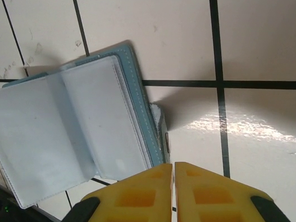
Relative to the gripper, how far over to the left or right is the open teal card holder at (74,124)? Maybe 7.8 centimetres left.
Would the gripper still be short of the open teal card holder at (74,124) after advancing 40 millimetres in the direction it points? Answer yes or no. Yes
